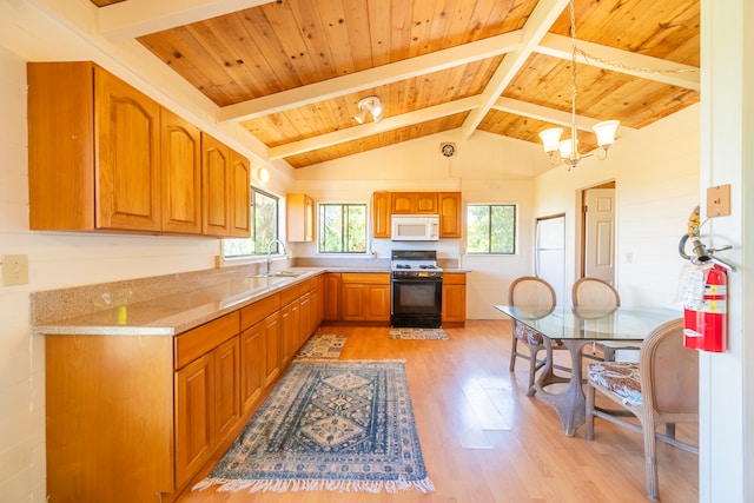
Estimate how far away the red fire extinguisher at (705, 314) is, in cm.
94.1
